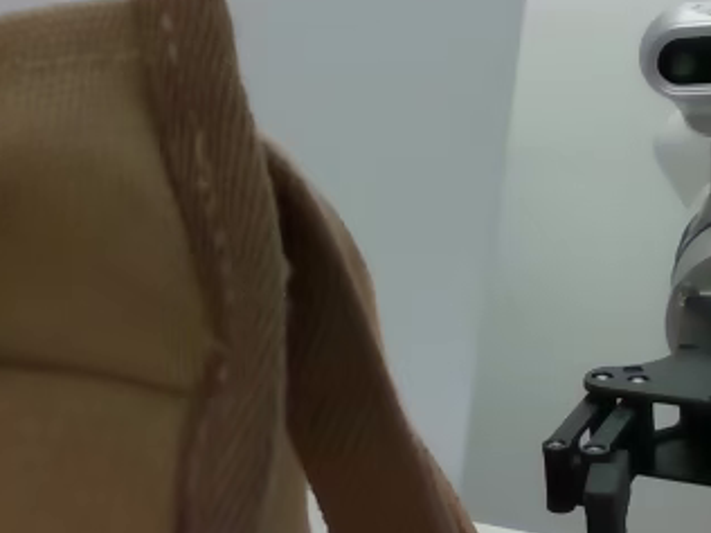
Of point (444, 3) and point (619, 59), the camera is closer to point (444, 3).
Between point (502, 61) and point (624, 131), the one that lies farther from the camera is point (624, 131).
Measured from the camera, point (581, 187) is 8 ft away.
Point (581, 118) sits 8 ft from the camera.
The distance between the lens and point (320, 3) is 3 ft.
